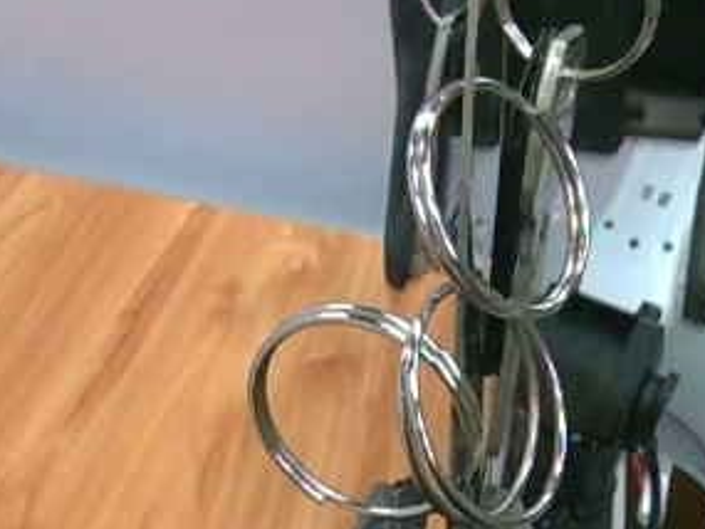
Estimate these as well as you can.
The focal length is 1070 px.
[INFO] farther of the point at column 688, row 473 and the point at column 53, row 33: the point at column 53, row 33
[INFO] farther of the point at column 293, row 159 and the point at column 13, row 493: the point at column 293, row 159
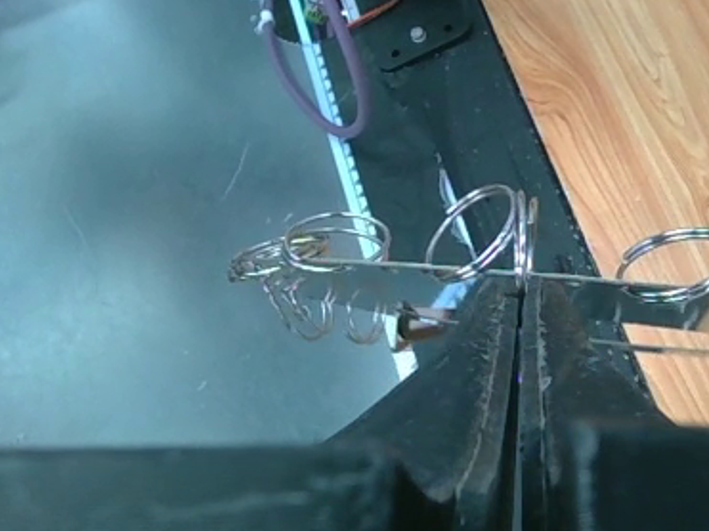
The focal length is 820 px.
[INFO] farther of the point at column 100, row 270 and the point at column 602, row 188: the point at column 100, row 270
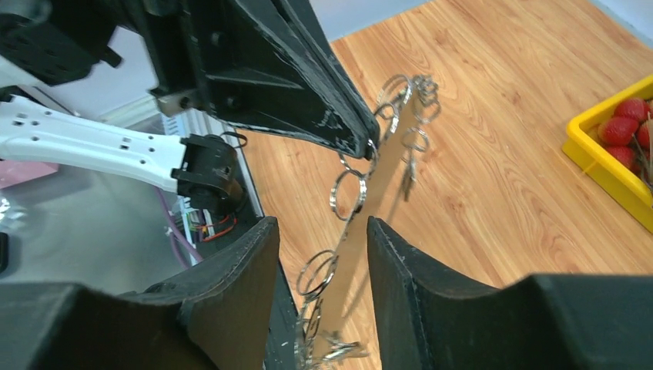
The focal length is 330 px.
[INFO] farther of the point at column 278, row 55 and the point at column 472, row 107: the point at column 472, row 107
